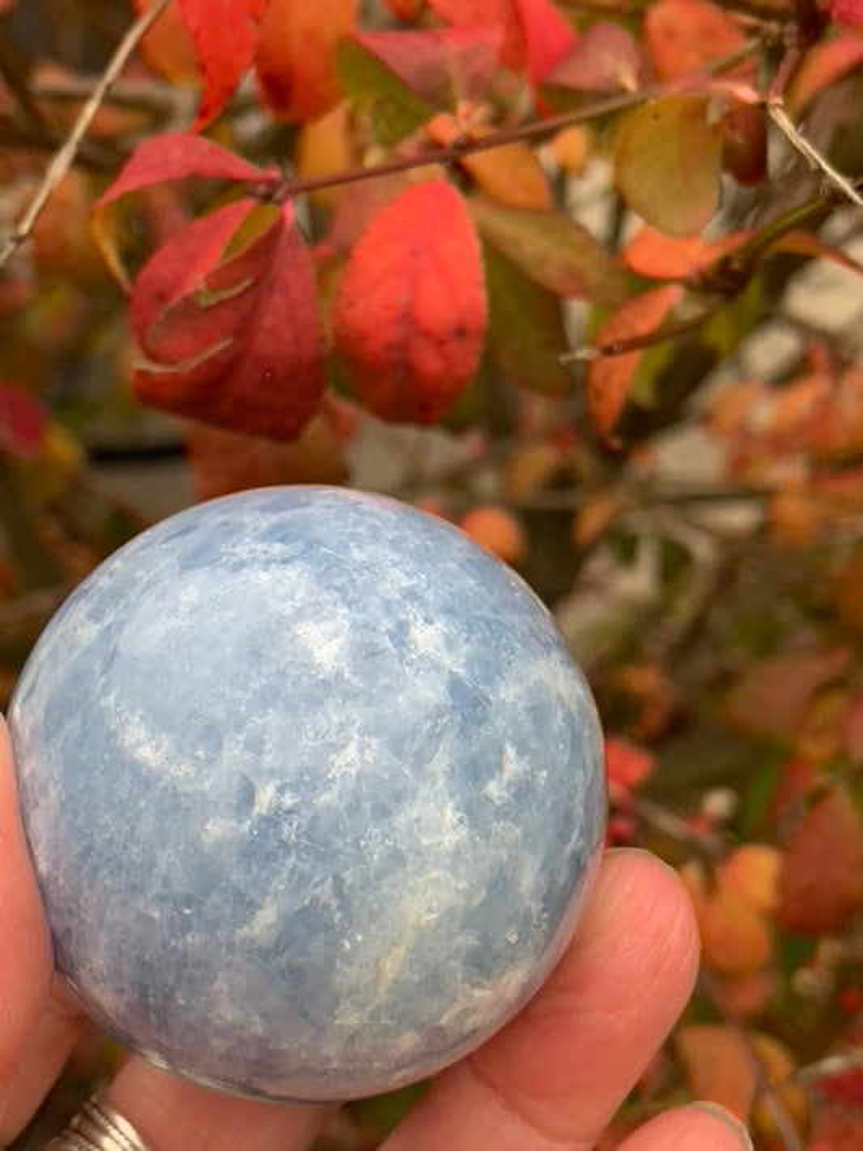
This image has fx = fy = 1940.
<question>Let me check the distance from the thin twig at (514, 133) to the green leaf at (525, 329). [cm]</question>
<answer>4.4 cm or so.</answer>
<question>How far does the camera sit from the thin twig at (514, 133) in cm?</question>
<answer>Close to 26.2 cm.</answer>
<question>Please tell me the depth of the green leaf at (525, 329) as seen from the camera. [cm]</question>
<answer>30.0 cm or so.</answer>
